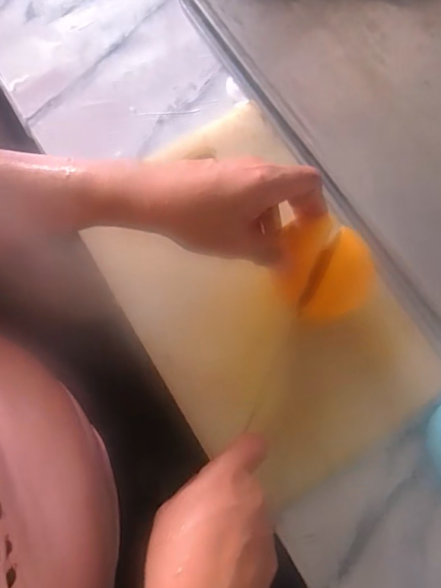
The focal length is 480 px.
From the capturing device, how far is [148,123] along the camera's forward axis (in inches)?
17.26

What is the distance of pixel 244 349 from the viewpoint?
0.386m

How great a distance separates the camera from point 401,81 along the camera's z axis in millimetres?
456

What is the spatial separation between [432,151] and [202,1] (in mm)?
268

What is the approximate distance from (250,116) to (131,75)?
12.6cm

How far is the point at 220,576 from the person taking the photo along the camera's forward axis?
0.260m

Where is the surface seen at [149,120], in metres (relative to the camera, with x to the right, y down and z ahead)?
(-0.068, -0.164, 0.439)

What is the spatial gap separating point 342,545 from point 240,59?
0.423 m

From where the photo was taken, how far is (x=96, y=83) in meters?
0.443

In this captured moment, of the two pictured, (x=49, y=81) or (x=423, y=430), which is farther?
(x=49, y=81)

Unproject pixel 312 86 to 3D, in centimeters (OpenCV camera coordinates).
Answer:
(8.5, -19.5, 44.3)

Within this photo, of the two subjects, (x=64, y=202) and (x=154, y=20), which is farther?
(x=154, y=20)

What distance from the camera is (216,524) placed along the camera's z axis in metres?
0.278

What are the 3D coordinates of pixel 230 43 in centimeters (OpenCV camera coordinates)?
(0.8, -24.0, 44.7)

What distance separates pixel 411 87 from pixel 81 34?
325mm

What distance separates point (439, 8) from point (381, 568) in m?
0.514

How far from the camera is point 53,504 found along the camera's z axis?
0.281m

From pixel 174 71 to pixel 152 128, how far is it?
0.214 ft

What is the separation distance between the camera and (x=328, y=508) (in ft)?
1.228

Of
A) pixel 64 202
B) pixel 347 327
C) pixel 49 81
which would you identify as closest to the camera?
pixel 64 202

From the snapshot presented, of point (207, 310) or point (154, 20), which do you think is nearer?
point (207, 310)

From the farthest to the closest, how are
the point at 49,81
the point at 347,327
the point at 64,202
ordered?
the point at 49,81 → the point at 347,327 → the point at 64,202

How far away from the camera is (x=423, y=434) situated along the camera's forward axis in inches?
15.18
